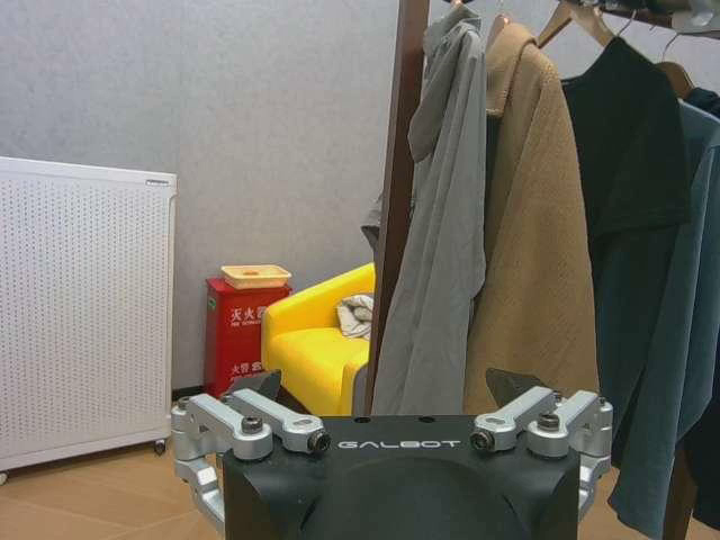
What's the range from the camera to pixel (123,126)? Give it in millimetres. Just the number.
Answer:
1563
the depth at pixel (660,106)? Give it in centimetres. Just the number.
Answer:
50.7
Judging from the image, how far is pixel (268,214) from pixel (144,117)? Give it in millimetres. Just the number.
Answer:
707
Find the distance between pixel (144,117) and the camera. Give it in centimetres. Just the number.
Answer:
162.5
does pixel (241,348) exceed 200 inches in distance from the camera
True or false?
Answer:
False.
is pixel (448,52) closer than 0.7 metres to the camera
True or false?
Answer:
True.
